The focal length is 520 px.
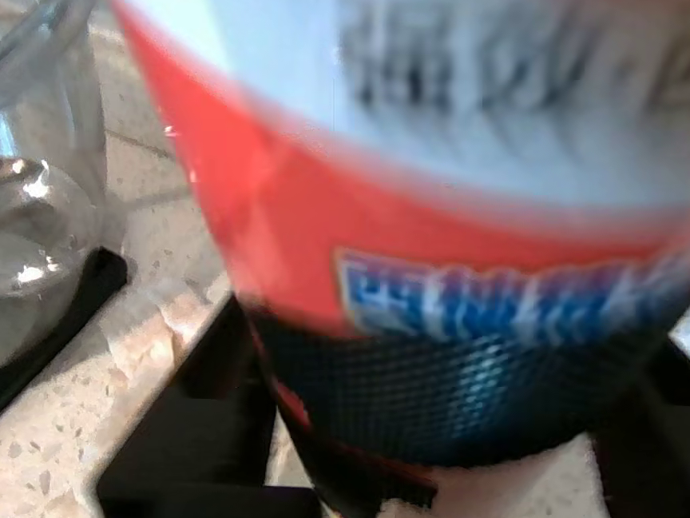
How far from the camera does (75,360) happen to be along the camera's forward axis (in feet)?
0.573

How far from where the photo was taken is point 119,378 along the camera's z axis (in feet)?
0.562

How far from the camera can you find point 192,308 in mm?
181

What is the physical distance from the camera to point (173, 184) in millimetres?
219

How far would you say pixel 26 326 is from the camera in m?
0.163

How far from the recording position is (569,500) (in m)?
0.150
